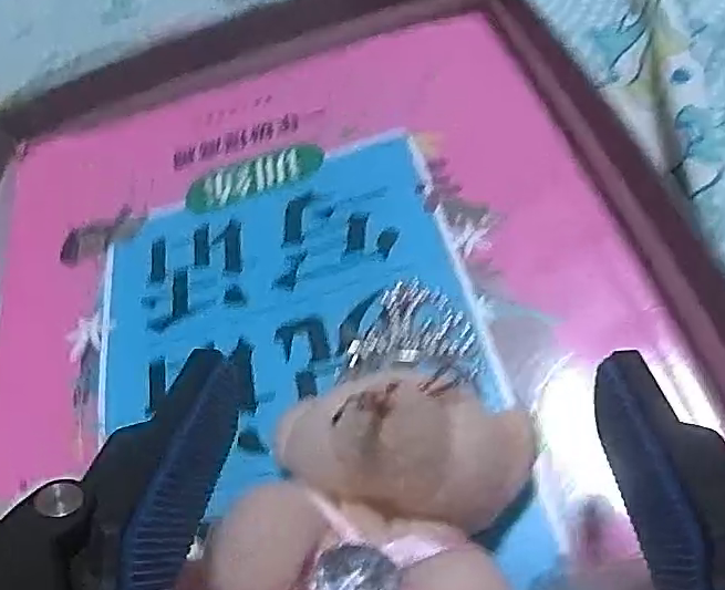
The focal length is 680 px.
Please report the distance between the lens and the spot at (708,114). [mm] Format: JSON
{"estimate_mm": 181}
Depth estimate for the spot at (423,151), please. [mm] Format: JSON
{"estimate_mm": 221}
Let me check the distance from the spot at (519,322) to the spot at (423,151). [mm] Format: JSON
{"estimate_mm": 74}
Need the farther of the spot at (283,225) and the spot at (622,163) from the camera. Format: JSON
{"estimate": "spot at (283,225)"}
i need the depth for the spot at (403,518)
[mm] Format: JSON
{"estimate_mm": 124}
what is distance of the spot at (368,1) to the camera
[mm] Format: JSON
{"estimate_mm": 255}
